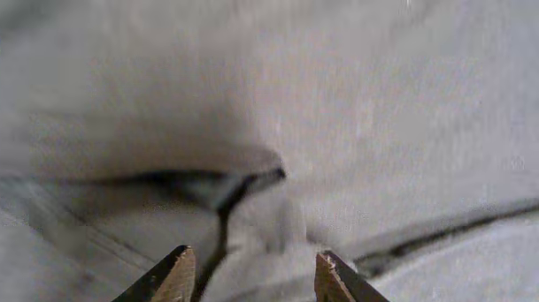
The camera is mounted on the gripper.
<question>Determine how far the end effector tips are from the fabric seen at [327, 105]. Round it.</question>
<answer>About 0.11 m.</answer>
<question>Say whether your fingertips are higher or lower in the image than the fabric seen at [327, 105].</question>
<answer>Lower.</answer>
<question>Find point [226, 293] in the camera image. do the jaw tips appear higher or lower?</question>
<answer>Higher.</answer>
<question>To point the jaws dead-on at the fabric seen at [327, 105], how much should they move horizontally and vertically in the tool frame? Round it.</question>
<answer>Right: 0.04 m / up: 0.03 m.</answer>
